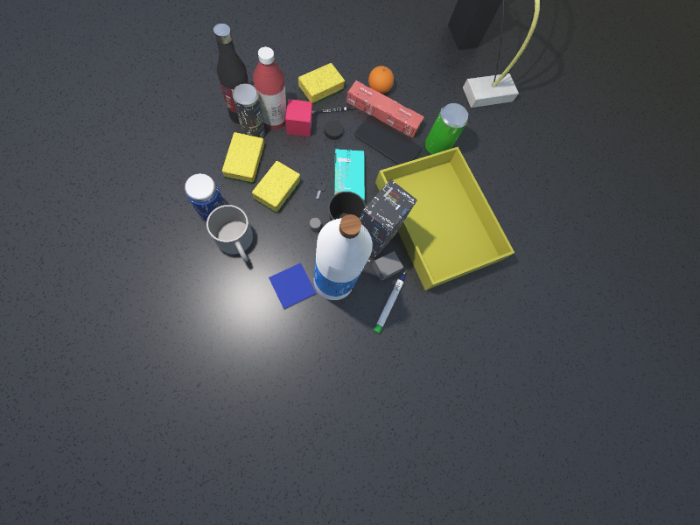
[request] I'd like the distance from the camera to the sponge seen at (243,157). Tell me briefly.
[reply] Looks like 0.836 metres.
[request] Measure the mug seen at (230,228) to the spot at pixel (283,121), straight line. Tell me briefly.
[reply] approx 0.293 metres
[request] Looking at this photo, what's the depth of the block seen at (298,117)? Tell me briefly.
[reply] About 0.854 metres from the camera.
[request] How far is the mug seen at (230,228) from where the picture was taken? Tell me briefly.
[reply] Estimated at 0.812 metres.
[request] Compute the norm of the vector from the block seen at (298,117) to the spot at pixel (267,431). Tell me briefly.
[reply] They're about 0.671 metres apart.
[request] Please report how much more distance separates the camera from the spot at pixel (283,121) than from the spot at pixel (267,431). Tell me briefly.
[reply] The gap is 0.183 metres.
